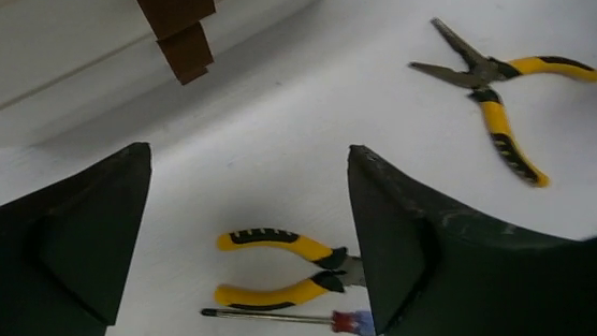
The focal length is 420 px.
To guard the red-blue screwdriver at (358, 322) against a sideways collision with the pliers at (486, 70), on which side of the red-blue screwdriver at (358, 322) should a bumper go, right or left?
=> Right.
In a NumPy image array indexed as img[row, col] with row 0 at the top, is the row index of the pliers at (486, 70) smaller than that of the red-blue screwdriver at (358, 322)?
=> Yes.
Suppose a tracker confused the two and placed the pliers at (486, 70) at the red-blue screwdriver at (358, 322)'s location. In the image, is its error toward the left or right?
=> Left.
